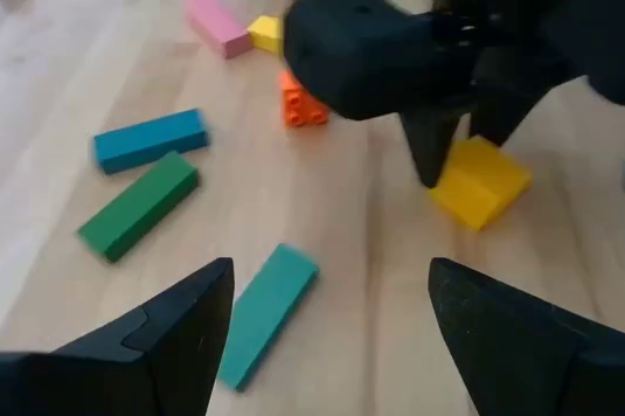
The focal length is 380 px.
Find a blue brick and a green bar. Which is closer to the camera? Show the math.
Blue brick: at (131, 146), depth ~ 24.1 cm
Green bar: at (133, 212), depth ~ 21.5 cm
Depths: 21.5 < 24.1
Closer: green bar
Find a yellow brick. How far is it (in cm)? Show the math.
Pixel: (484, 180)
Opposite edges: (453, 214), (500, 152)
Apparent span = sqrt((500 - 453)**2 + (214 - 152)**2) = 78 px
Real span ~ 4.2 cm
Depth = focal length * real span / apparent span = 380 * 4.2 / 78 = 20.5 cm
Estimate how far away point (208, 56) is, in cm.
30.9
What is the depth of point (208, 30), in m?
0.307
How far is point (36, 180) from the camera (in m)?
0.245
